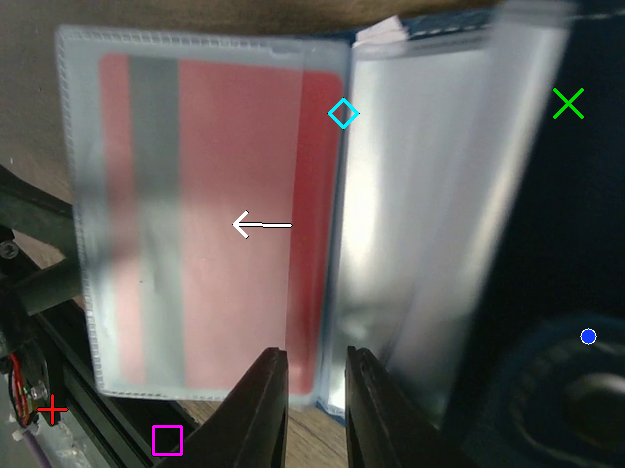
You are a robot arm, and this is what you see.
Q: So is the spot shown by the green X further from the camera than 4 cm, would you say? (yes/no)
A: yes
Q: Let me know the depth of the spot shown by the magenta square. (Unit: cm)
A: It's roughly 20.1 cm from the lens.
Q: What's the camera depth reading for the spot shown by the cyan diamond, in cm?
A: The spot shown by the cyan diamond sits about 8.5 cm away.
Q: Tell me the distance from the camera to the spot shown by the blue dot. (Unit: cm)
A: About 6.8 cm from the camera.
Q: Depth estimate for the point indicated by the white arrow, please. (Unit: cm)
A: Estimated at 9.3 cm.
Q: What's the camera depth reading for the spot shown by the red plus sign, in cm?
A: Around 27.8 cm.
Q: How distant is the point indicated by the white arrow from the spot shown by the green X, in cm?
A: My estimate is 7.2 cm.
